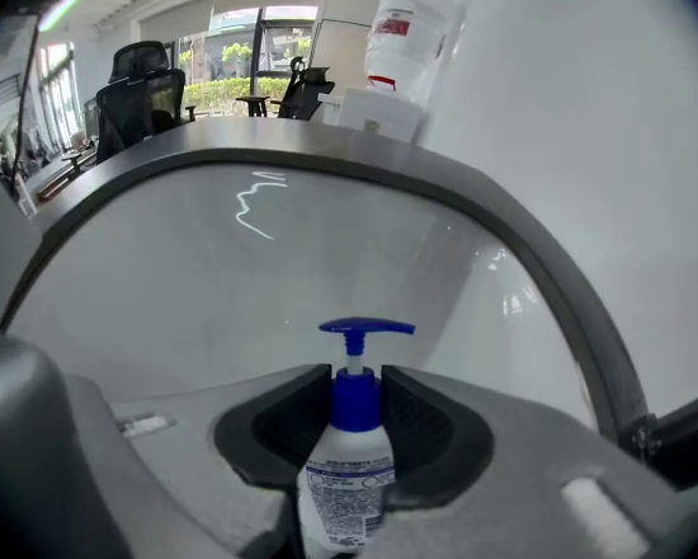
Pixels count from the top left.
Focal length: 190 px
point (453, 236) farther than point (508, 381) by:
0.048 metres
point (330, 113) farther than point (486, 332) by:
0.898 metres
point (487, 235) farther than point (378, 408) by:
0.035 metres
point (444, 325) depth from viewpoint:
0.146 metres
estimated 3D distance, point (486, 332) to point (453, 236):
0.077 metres
